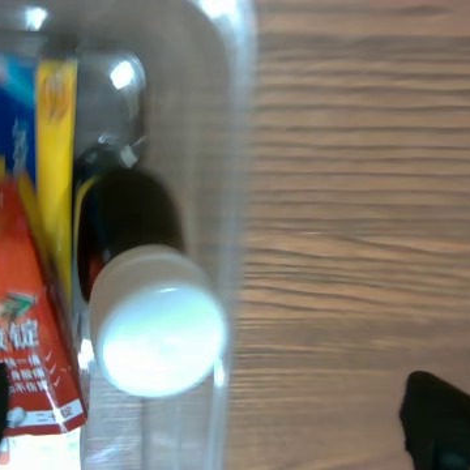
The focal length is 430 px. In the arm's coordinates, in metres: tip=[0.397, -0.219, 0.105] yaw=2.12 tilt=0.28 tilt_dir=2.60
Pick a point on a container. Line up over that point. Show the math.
Container: pixel (189, 38)
Spot straight below the gripper: (199, 385)
Error right in the image ≈ 0.023 m, ignoring height (the point only appears left of the landing spot because of the viewpoint)
Error up in the image ≈ 0.084 m
Image right, in the arm's axes = (cos(yaw), sin(yaw)) = (cos(2.12), sin(2.12)) = (-0.522, 0.853)
Image up, in the arm's axes = (-sin(yaw), cos(yaw)) = (-0.853, -0.522)
Move = error right · image right + error up · image up = 0.023 · (-0.522, 0.853) + 0.084 · (-0.853, -0.522) = (-0.084, -0.024) m
Target = tip + move = (0.397, -0.219) + (-0.084, -0.024) = (0.313, -0.243) m
Distance to move = √((-0.084)² + (-0.024)²) = 0.087 m
Lined up to begin with (within 0.02 m)? 0.087 ≥ 0.02, so no
